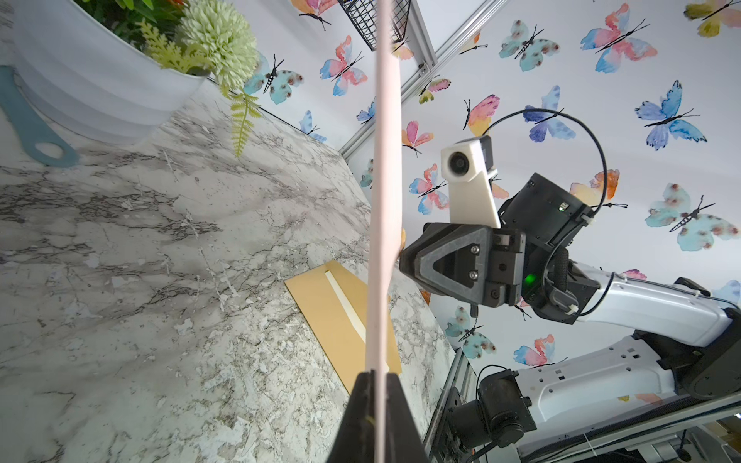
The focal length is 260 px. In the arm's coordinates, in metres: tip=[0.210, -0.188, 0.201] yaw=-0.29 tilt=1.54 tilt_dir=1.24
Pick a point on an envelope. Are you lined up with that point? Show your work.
Envelope: pixel (328, 291)
Where the gripper would land, going straight down: below the image
Error right in the image ≈ 0.096 m
Error up in the image ≈ 0.271 m
Image right, in the arm's axes = (cos(yaw), sin(yaw)) = (cos(-0.29), sin(-0.29)) = (0.958, -0.286)
Image up, in the arm's axes = (-sin(yaw), cos(yaw)) = (0.286, 0.958)
Move = error right × image right + error up × image up = 0.096 × (0.958, -0.286) + 0.271 × (0.286, 0.958) = (0.169, 0.232) m
Goal = tip + move = (0.210, -0.188) + (0.169, 0.232) = (0.379, 0.044) m
Distance to move = √(0.169² + 0.232²) = 0.287 m
Lined up (within 0.02 m)? 0.287 ≥ 0.02, so no
